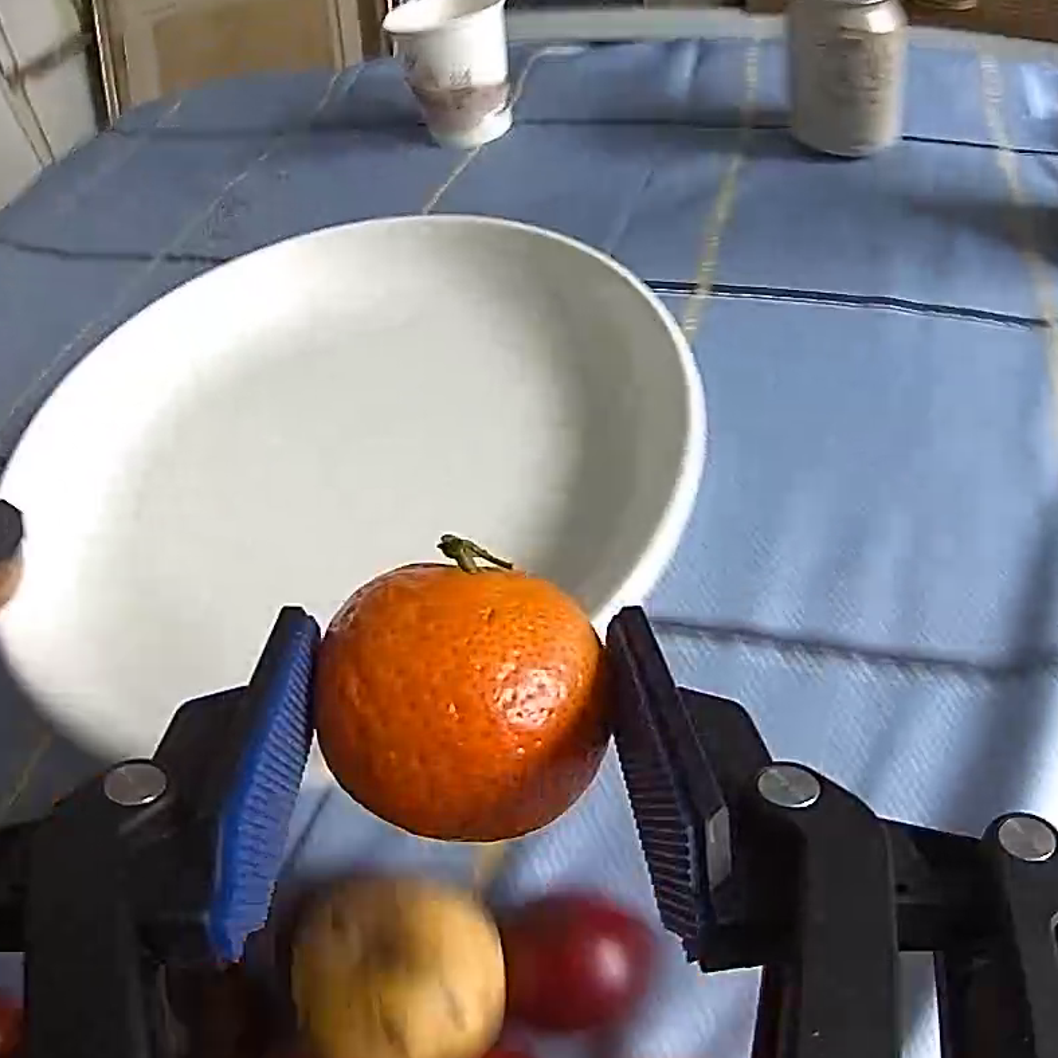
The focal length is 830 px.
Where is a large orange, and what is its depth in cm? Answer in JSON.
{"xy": [463, 689], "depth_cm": 9.8}
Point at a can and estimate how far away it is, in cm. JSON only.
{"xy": [845, 28], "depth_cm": 34.4}
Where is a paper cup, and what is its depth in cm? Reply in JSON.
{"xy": [449, 40], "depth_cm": 43.1}
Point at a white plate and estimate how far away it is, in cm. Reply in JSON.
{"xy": [344, 398], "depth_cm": 32.5}
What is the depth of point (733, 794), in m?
0.07
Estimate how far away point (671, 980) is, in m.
0.16
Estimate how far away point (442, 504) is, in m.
0.28
